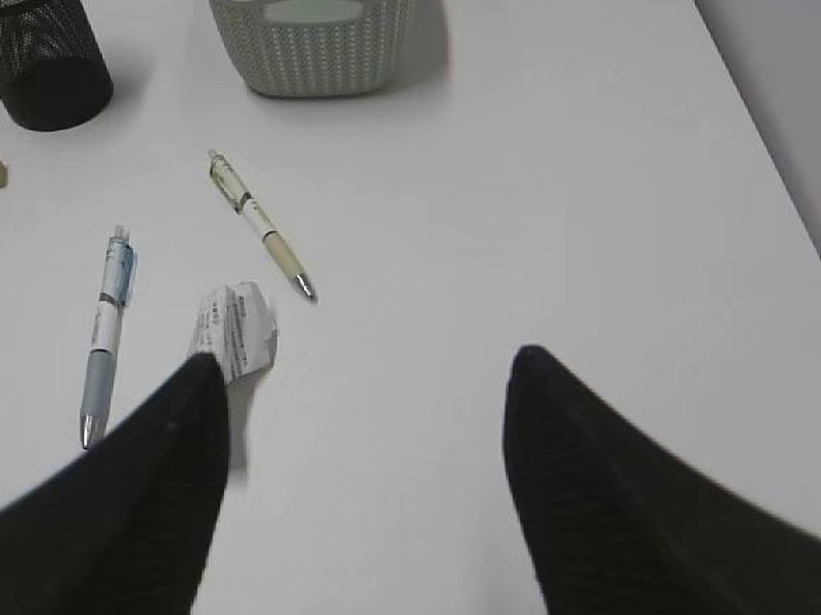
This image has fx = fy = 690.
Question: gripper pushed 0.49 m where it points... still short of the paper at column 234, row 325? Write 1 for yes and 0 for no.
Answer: 0

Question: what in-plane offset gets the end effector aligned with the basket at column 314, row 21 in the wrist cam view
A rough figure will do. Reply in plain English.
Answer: Along its own axes, the gripper should go toward the basket at column 314, row 21 by 0.03 m to the left and 0.03 m up.

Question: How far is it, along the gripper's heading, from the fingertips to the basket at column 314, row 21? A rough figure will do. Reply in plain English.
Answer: The forward distance from the fingertips along the tool axis to the basket at column 314, row 21 is 0.37 m.

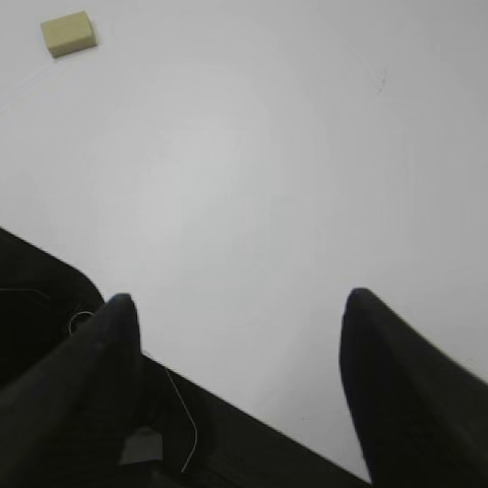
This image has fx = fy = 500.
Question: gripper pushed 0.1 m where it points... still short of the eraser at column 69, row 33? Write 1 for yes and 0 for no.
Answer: 1

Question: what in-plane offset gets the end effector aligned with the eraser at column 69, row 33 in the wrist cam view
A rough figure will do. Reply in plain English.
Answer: Along its own axes, the gripper should go toward the eraser at column 69, row 33 by 0.11 m to the left and 0.05 m up.

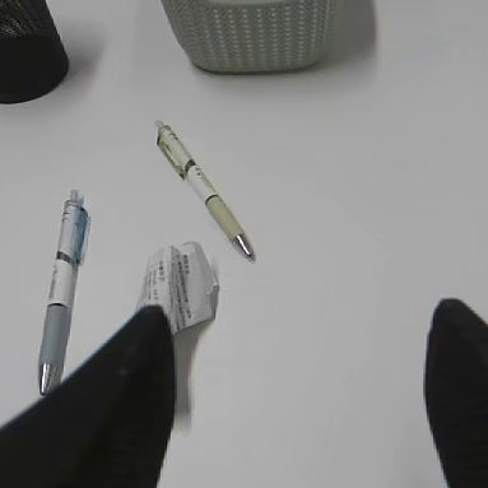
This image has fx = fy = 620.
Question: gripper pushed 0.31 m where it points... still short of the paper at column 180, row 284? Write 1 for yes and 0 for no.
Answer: 0

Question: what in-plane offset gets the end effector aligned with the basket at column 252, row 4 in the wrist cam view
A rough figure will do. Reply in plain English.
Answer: Along its own axes, the gripper should go toward the basket at column 252, row 4 by 0.03 m to the left and 0.03 m up.

